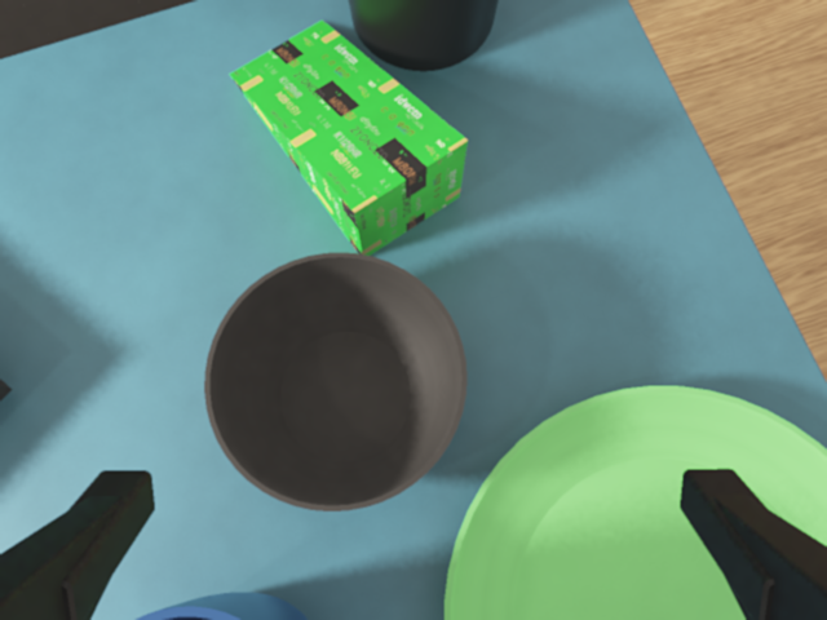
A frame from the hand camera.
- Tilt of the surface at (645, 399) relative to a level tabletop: 36 degrees
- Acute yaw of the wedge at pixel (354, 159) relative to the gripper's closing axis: 55 degrees
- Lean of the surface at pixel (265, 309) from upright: 18 degrees
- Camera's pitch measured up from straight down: 16 degrees
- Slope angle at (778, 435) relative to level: 33 degrees
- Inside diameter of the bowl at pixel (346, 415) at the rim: 4.6in
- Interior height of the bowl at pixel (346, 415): 2.1in
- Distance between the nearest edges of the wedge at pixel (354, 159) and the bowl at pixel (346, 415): 0.7in
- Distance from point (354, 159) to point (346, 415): 5.3in
